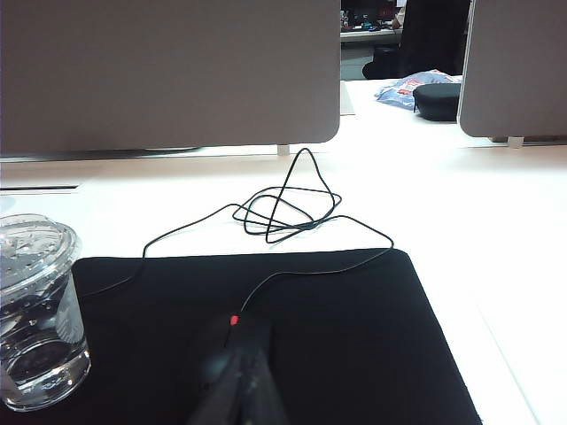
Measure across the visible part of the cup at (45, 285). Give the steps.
Real size ≈ 12.9 cm
Edge pixels: (45, 217), (45, 406)
Apparent size = 406 − 217 = 189 px
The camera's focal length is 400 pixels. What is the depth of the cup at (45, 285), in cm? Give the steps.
Distance from the camera = focal length × real size ÷ apparent size = 400 × 12.9 ÷ 189 = 27.3 cm
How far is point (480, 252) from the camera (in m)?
0.42
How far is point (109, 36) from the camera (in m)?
0.64
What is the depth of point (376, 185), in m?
0.59
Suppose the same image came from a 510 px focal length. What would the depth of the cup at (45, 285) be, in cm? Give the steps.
Distance from the camera = focal length × real size ÷ apparent size = 510 × 12.9 ÷ 189 = 34.8 cm
